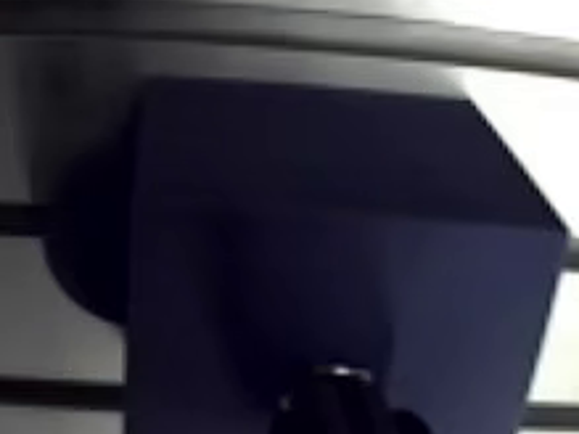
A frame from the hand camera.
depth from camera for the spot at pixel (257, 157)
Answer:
It's 183 millimetres away.
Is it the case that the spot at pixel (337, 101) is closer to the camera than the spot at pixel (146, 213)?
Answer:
no
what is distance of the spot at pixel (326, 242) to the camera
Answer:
Close to 167 millimetres.
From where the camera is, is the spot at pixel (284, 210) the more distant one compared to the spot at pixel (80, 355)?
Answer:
no
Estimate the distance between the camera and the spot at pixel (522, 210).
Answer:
About 176 millimetres.
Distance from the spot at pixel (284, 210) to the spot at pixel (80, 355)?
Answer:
Looks like 109 millimetres.
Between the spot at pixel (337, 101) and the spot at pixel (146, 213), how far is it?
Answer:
Best guess: 69 millimetres.
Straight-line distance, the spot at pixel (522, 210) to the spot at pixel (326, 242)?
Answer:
Roughly 36 millimetres in a straight line.
